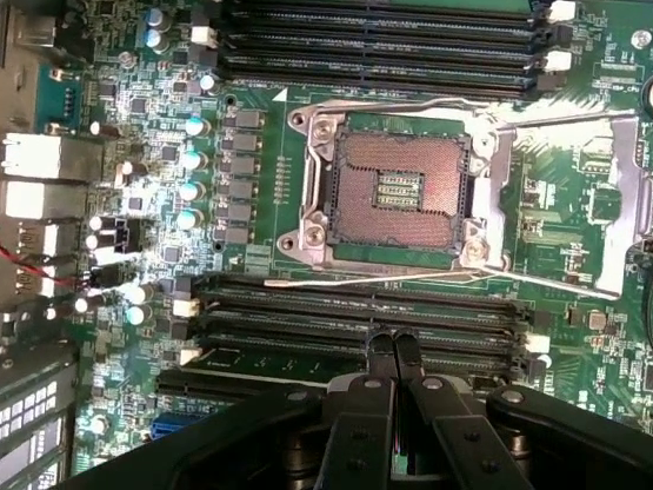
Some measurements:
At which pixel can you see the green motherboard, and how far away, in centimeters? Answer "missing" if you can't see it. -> (572, 194), 20 centimetres
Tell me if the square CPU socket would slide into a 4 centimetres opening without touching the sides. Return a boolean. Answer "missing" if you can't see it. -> false
